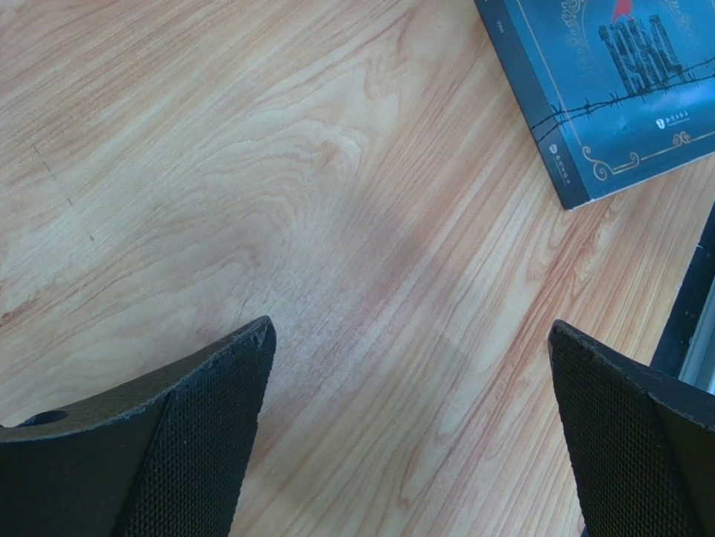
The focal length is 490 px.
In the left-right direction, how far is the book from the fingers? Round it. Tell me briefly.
Looks like 11 cm right.
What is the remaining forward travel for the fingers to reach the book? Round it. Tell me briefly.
14 cm ahead.
